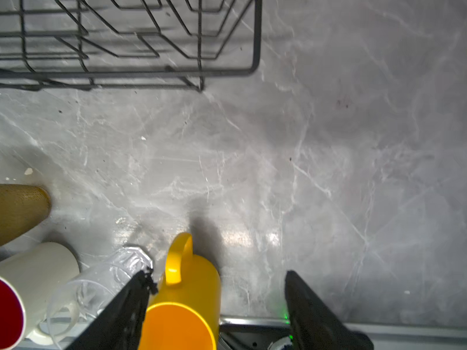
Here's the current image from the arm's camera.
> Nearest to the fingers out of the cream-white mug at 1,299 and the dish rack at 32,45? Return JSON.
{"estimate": "cream-white mug"}
